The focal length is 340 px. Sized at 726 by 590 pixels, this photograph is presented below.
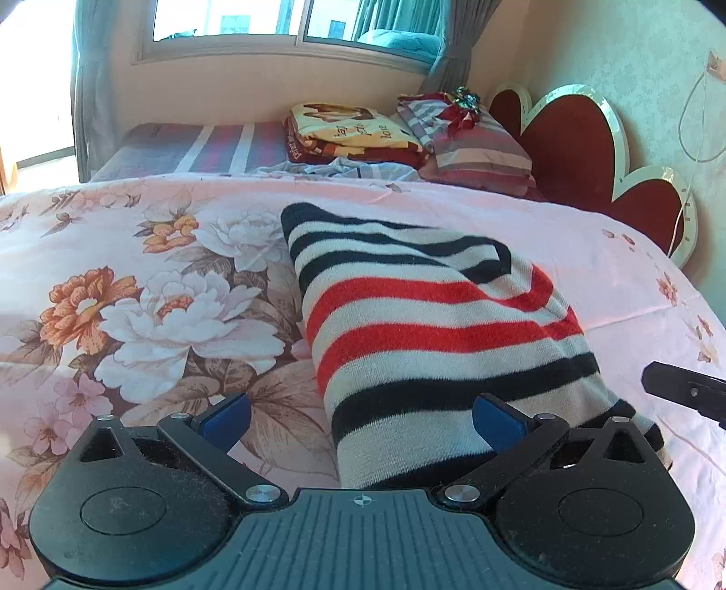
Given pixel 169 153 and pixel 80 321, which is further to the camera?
pixel 169 153

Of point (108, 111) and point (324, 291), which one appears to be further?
point (108, 111)

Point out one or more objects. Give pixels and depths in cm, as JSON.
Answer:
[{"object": "bed", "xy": [135, 282], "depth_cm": 23.6}, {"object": "folded striped garment", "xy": [435, 327], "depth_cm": 19.2}]

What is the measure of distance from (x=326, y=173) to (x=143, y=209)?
2.186ft

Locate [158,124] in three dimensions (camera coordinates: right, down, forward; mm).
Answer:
(-1069, -986, 1315)

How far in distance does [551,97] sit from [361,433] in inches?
70.25

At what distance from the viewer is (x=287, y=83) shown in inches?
55.20

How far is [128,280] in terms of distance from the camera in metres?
0.235

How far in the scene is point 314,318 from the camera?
0.202 meters

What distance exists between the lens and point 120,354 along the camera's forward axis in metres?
0.191

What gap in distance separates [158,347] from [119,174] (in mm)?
1142

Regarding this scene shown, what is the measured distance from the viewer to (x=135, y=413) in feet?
0.549

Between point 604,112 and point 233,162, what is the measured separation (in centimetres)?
150.9

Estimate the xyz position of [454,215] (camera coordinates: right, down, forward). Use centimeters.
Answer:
(11.7, -12.8, 41.7)

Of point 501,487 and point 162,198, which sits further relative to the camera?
point 162,198

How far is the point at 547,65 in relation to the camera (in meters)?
1.254

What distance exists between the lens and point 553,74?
123.7 cm

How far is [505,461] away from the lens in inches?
2.81
